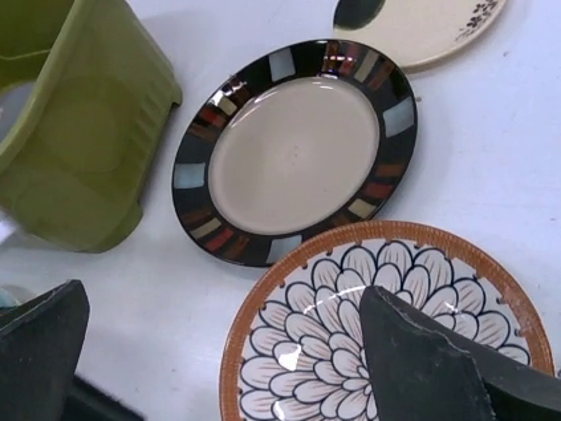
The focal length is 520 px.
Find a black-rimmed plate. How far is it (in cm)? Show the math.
Pixel: (295, 152)
Edge pixels: (174, 203), (411, 93)
Apparent span = √((411 - 174)² + (203 - 93)²) = 261 px
Physical span ≈ 22.0 cm
Depth = focal length · physical span / apparent span = 520 · 22.0 / 261 = 43.8 cm
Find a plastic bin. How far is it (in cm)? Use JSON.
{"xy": [45, 19], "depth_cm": 57.9}
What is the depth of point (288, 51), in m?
0.48
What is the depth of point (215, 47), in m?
0.58
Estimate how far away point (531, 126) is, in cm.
37.1
